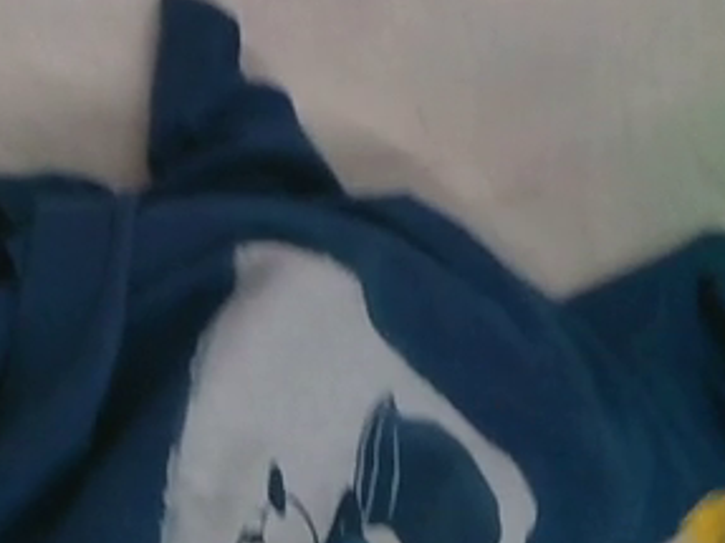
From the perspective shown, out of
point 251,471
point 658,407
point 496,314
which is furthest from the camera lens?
point 658,407

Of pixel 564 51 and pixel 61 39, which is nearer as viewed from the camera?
pixel 61 39

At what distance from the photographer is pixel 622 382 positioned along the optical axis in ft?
1.458

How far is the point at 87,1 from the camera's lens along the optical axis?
0.330 m

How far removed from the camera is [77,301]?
26.4 cm

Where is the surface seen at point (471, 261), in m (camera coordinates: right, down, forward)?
(0.039, -0.004, 0.370)

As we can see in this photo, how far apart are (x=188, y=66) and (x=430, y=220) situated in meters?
0.102

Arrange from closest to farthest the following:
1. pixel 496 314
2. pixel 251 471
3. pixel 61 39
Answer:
pixel 251 471, pixel 61 39, pixel 496 314

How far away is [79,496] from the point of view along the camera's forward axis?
236 millimetres

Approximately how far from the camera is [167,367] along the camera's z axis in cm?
26.1

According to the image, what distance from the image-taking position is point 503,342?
14.66 inches

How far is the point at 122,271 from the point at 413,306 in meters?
0.112

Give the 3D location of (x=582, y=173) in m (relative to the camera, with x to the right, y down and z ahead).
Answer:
(0.100, -0.046, 0.473)

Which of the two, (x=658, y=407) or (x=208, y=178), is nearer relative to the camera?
(x=208, y=178)

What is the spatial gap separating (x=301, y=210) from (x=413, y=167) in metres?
0.111

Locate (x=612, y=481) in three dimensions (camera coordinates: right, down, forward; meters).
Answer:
(0.096, 0.081, 0.405)

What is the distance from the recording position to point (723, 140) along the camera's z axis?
1.773 feet

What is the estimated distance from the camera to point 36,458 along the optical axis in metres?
0.238

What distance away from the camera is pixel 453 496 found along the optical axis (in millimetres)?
347

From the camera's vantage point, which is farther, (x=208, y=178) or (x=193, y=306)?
(x=208, y=178)

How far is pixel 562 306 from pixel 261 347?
0.675 feet

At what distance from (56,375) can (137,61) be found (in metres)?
0.132

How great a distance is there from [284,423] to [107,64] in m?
0.139
